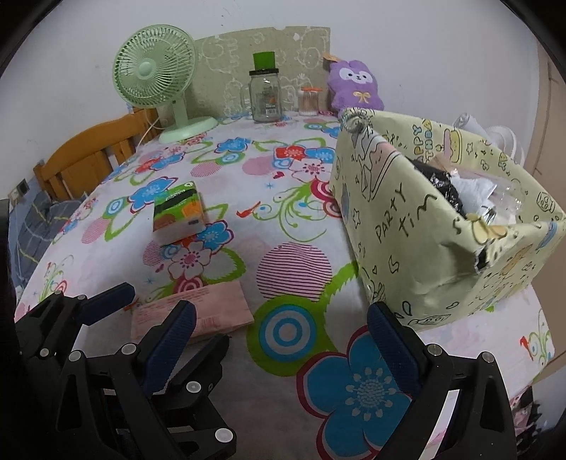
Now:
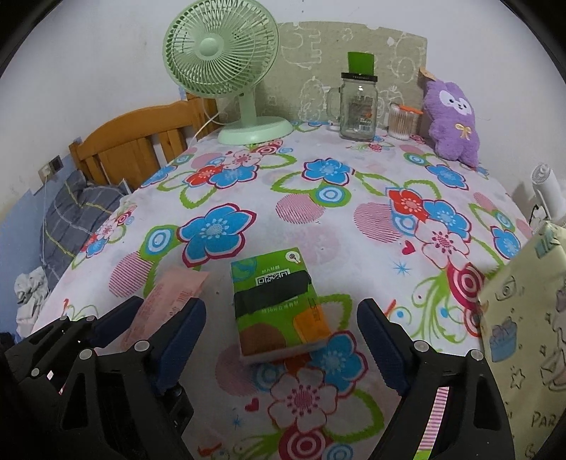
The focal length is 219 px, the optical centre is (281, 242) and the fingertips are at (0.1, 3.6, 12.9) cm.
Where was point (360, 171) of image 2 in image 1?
[258, 141]
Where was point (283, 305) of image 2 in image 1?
[177, 205]
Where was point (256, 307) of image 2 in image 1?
[164, 209]
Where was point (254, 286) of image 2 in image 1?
[164, 201]
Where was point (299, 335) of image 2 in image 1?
[183, 214]
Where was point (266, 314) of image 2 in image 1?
[168, 210]
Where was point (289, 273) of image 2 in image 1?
[184, 191]
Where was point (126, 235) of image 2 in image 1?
[92, 211]
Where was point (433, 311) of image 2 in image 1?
[290, 203]
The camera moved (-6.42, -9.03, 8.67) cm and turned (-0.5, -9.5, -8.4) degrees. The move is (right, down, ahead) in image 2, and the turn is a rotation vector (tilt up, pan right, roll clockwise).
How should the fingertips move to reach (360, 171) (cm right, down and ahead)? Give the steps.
In image 1: (258, 141)
Lens distortion: too large to triangulate
Estimated depth ≈ 28.6 cm
Right of the camera ≈ 11.3 cm
Down from the camera ≈ -10.1 cm
From the fingertips = (right, down, depth) − fingertips = (11.3, -10.1, 28.6) − (0.1, 3.6, 12.9) = (11.2, -13.7, 15.7) cm
If I closed now, would that point be between the fingertips? no
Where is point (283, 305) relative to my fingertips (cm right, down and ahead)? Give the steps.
In image 1: (177, 205)
Lens distortion: too large to triangulate
Estimated depth ≈ 12.8 cm
Right of the camera = (x − centre x) × depth ÷ focal length = (283 − 281) × 12.8 ÷ 219 = 0.1 cm
Down from the camera = (y − centre y) × depth ÷ focal length = (305 − 242) × 12.8 ÷ 219 = 3.7 cm
From the fingertips = (right, down, depth) − fingertips = (0.1, 3.7, 12.8) − (0.1, 3.6, 12.9) = (0.0, 0.1, -0.1) cm
If I closed now, would that point be between the fingertips? yes
